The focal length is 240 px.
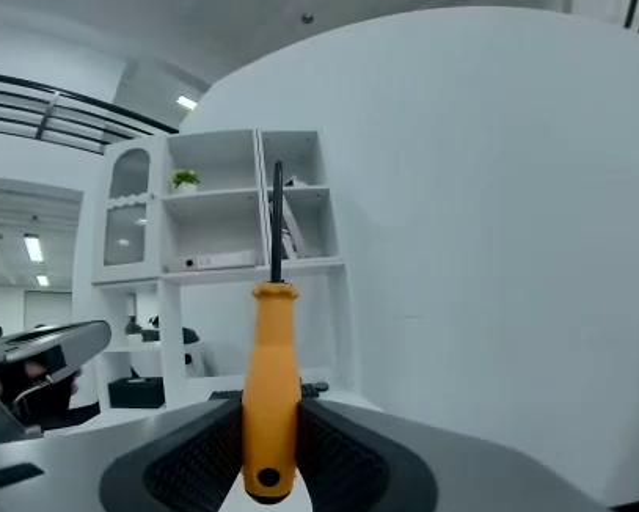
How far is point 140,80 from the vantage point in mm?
3131

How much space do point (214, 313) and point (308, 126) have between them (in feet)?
5.064

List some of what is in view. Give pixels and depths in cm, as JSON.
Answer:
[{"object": "screwdriver", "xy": [270, 369], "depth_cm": 9.5}]

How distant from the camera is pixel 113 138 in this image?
2.107 meters

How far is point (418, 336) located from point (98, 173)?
2980mm

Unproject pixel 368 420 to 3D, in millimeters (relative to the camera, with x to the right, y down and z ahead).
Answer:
(21, 61, 79)

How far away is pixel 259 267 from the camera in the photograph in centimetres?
84.1

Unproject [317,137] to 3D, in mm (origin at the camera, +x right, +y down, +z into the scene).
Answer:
(5, -562, 1087)

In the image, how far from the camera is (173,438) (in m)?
0.054

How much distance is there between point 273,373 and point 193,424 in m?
0.040

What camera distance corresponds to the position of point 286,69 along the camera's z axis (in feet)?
5.624

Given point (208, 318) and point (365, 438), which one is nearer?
point (365, 438)

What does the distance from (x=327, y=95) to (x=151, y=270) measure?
4.848 feet

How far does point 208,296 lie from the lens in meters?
1.802

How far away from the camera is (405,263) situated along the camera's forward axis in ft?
3.454

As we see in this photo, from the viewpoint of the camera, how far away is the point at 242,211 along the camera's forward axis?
1.062m

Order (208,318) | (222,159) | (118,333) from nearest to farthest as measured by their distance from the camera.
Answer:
1. (118,333)
2. (222,159)
3. (208,318)

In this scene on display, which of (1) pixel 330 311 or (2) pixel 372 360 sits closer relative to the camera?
(2) pixel 372 360
